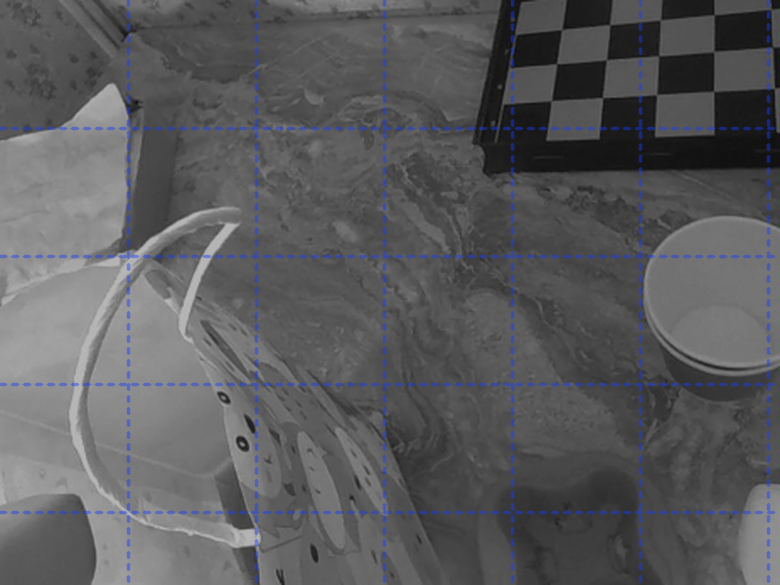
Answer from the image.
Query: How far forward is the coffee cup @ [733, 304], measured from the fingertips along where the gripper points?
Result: 30 cm.
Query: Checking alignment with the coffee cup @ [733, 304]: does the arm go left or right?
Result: Right.
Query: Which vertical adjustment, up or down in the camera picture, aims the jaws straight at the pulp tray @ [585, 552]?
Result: Down.
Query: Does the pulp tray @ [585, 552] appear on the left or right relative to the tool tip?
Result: Right.
